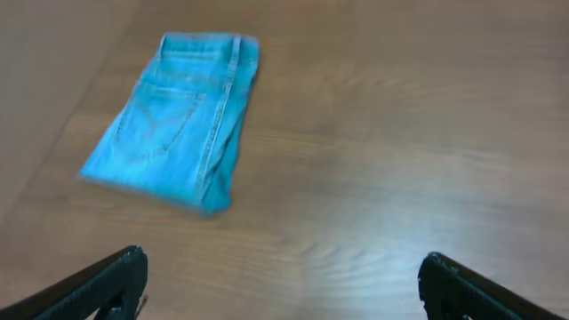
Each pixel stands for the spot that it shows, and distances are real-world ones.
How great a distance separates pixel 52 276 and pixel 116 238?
9.9 cm

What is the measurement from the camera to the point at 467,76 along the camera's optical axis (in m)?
0.46

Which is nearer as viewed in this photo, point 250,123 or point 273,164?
point 273,164

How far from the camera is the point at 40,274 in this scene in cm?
41.2

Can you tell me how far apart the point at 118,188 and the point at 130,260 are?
0.43 meters

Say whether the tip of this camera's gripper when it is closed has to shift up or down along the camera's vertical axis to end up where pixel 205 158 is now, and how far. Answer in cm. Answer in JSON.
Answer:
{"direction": "up", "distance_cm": 3.7}

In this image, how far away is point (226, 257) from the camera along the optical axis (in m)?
0.38

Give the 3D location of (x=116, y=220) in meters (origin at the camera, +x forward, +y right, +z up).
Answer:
(0.433, -0.256, -0.090)

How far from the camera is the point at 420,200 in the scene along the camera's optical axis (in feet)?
1.25

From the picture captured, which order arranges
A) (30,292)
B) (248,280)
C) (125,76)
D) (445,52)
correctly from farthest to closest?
(125,76)
(445,52)
(30,292)
(248,280)

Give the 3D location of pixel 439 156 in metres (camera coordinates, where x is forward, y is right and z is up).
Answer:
(0.405, 0.217, 0.006)

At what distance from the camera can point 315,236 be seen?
38.0 centimetres

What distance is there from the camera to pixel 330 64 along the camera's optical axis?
0.51 m

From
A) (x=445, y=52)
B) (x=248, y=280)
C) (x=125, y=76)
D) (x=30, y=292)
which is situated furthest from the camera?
(x=125, y=76)

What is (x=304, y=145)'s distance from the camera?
0.44m

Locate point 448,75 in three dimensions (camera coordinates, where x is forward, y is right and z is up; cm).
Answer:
(46.6, 26.5, 14.0)

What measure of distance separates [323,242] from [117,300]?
1.039 feet

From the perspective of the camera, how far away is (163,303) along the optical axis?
0.37 meters

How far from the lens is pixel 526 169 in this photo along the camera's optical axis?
1.245 ft

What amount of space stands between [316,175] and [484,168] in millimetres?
227

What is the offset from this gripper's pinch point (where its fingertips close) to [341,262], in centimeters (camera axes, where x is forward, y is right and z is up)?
(26.6, 7.2, -9.4)

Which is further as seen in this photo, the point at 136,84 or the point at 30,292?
the point at 136,84

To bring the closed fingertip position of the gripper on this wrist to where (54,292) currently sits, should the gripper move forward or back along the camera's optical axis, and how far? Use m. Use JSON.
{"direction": "back", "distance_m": 0.033}

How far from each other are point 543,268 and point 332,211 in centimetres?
24.7

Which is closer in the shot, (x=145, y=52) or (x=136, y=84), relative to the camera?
(x=136, y=84)

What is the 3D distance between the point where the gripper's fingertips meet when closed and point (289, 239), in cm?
29.6

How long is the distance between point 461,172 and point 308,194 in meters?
0.21
